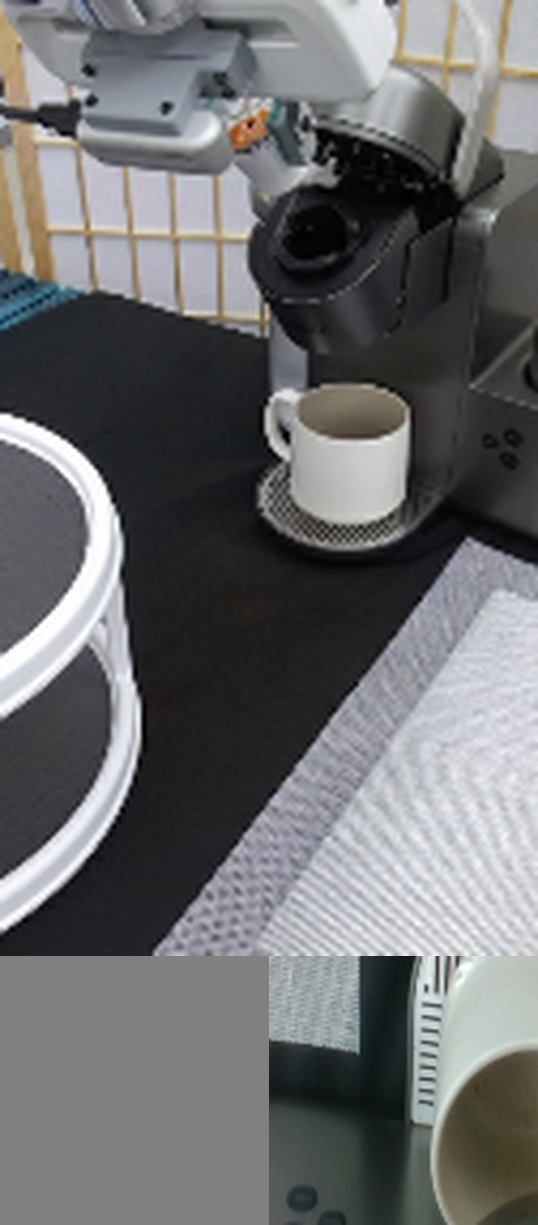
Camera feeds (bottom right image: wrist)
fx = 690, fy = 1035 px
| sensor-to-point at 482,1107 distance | 15.9 inches |
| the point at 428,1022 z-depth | 15.8 inches |
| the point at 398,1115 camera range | 17.6 inches |
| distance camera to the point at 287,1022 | 17.5 inches |
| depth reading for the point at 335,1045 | 17.5 inches |
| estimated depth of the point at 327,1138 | 16.7 inches |
